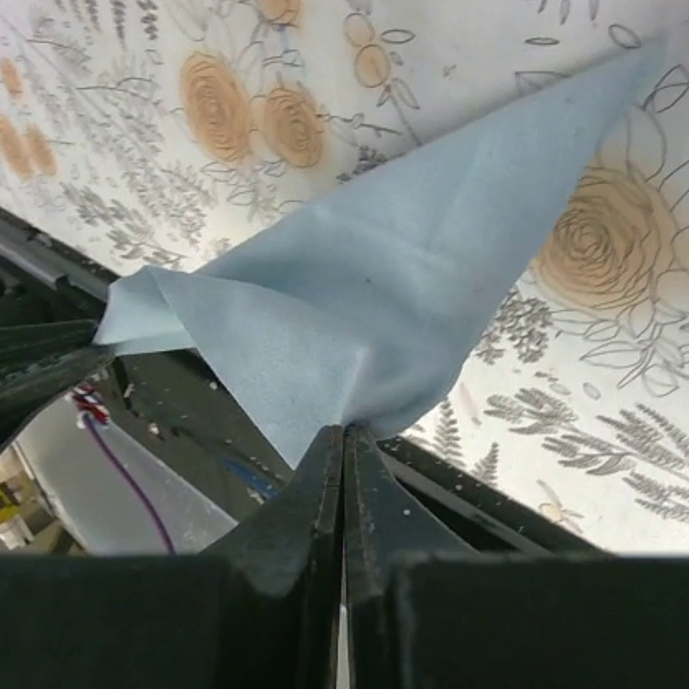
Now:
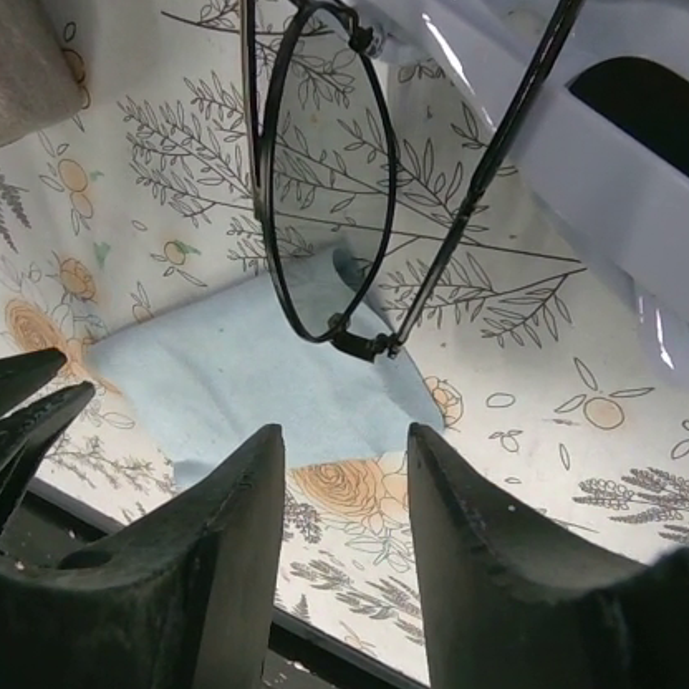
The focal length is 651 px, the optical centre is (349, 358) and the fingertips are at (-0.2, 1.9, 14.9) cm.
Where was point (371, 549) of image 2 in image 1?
[621, 361]
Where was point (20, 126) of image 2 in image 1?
out of view
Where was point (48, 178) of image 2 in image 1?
out of view
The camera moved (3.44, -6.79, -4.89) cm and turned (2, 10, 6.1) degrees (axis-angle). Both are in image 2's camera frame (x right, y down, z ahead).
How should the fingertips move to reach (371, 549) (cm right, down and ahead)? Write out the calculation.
Same point in image 1: (621, 361)
Lens distortion: small
Corrected for the turn = (621, 361) rotated by (-2, -10, -6.1) degrees = (496, 361)
Shift in y = 361 − 549 = -188 px
Pixels from centre = 361 − 358 = 3 px
Depth = (focal length × move down − pixels from centre × move ahead) / shift = (651 × (-6.79) − 3 × (-4.89)) / (-188) = (-4420.29 − (-14.67)) / (-188) = -4405.62 / (-188) = 23.4 cm
Right of the camera = (x − centre x) × depth / focal length = (371 − 349) × 23.4 / 651 = 0.8 cm
Down from the camera = (y − centre y) × depth / focal length = (549 − 358) × 23.4 / 651 = 6.9 cm
From the fingertips = (right, down, depth) − fingertips = (0.8, 6.9, 23.4) − (-0.2, 1.9, 14.9) = (1.0, 5.0, 8.5) cm
Between the fingers? no
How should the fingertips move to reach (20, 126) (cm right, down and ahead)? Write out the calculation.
Same point in image 1: out of view, so can't triangulate
Depth by eye ≈ 13.3 cm
Right of the camera = (x − centre x) × depth / focal length = (20 − 349) × 13.3 / 651 = -6.7 cm
Down from the camera = (y − centre y) × depth / focal length = (126 − 358) × 13.3 / 651 = -4.7 cm
From the fingertips = (right, down, depth) − fingertips = (-6.7, -4.7, 13.3) − (-0.2, 1.9, 14.9) = (-6.5, -6.6, -1.6) cm
Between the fingers? no
